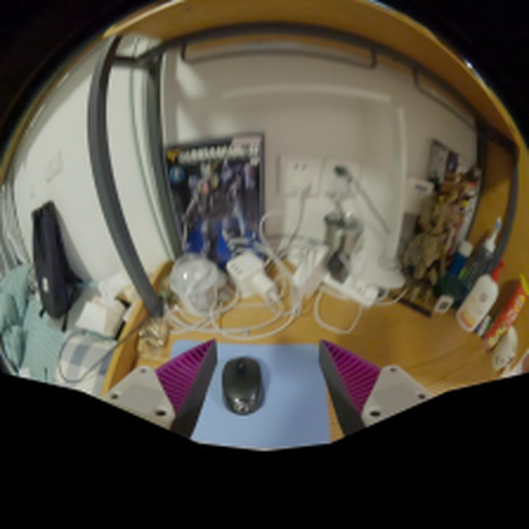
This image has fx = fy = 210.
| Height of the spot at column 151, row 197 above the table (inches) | 7.2 |
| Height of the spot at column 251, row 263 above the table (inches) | 2.3 |
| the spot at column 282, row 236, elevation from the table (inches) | 2.0 |
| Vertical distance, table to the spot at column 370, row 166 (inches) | 9.6 |
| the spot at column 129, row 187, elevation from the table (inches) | 8.7 |
